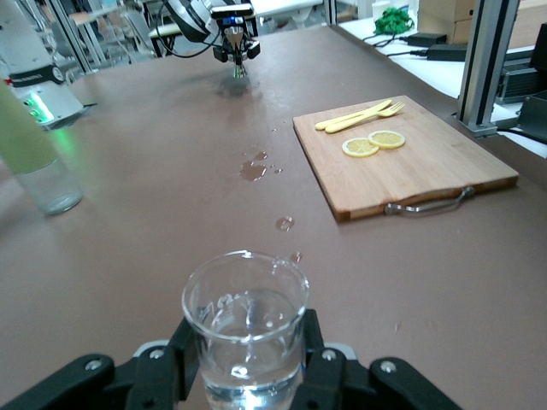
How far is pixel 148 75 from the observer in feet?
4.250

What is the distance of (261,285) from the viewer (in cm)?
17.3

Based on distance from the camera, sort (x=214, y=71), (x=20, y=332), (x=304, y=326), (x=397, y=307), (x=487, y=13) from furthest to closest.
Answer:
(x=214, y=71) → (x=487, y=13) → (x=20, y=332) → (x=397, y=307) → (x=304, y=326)

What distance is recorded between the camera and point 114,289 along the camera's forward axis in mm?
393

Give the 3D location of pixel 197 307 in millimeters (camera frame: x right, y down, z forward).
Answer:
(-35, 45, 149)

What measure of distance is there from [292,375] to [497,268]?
0.289 metres

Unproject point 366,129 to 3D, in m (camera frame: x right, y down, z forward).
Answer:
(0.157, -0.134, 0.576)

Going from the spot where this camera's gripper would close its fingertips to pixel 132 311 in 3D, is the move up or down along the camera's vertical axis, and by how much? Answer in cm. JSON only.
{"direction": "down", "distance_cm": 5.5}

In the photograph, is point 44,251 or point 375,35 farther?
point 375,35

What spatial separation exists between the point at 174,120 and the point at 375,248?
0.638m

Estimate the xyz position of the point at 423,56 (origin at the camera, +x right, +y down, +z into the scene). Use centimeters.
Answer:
(41.2, -41.8, 91.6)

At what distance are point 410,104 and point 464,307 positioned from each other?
1.478 feet

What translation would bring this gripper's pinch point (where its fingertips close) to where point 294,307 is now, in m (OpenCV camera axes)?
(0.020, -0.010, 0.001)

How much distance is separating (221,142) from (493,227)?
0.495 m

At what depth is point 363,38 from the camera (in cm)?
120.9

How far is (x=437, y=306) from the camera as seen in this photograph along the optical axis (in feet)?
1.003

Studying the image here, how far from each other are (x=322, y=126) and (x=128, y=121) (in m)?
0.560

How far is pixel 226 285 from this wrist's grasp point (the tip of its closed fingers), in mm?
25

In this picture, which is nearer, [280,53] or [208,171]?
[208,171]

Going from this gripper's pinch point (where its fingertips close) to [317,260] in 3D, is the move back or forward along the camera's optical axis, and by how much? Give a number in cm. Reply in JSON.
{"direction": "forward", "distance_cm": 21.2}

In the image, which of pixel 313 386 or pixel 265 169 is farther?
pixel 265 169

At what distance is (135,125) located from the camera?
84.6 centimetres

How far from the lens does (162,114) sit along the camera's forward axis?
34.63 inches

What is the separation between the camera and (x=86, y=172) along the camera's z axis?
2.197 ft

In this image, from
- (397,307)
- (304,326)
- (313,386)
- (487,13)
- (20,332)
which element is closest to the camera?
(313,386)

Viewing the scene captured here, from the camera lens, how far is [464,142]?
1.624 ft

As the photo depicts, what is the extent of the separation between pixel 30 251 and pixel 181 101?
604 mm
